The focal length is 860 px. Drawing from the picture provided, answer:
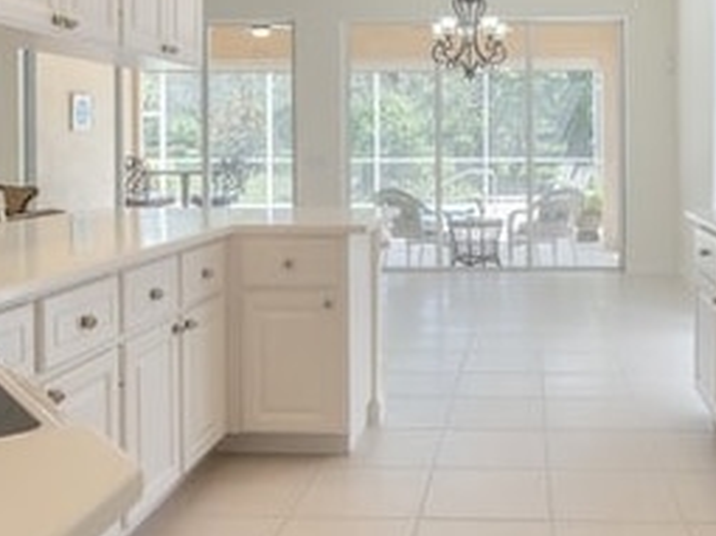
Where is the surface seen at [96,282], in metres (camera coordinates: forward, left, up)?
(2.40, 0.68, -0.02)

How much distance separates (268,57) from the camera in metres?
8.67

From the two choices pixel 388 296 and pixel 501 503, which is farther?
pixel 388 296

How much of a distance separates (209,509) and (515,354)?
96.2 inches

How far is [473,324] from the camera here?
6.01 meters

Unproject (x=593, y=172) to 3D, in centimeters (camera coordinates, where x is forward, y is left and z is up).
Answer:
(846, -240, 97)

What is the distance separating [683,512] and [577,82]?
6.21m

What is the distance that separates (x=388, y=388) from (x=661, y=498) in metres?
1.75

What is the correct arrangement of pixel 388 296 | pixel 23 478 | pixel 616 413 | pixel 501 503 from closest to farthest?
pixel 23 478
pixel 501 503
pixel 616 413
pixel 388 296

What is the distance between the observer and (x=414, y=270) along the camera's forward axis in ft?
27.9

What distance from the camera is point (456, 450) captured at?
358 centimetres

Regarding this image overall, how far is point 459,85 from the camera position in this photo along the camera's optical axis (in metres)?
8.50

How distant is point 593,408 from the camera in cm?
403

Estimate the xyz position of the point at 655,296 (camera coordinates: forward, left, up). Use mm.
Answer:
(6812, -2413, -221)

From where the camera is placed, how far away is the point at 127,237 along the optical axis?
2932mm

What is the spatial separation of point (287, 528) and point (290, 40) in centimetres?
612

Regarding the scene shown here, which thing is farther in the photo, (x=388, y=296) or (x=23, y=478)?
(x=388, y=296)

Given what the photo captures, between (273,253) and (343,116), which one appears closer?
(273,253)

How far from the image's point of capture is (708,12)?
6405 mm

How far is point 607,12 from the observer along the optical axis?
7.76 meters

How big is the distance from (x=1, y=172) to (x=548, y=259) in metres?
5.39

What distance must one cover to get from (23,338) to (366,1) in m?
6.56

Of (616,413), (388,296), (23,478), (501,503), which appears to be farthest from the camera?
(388,296)
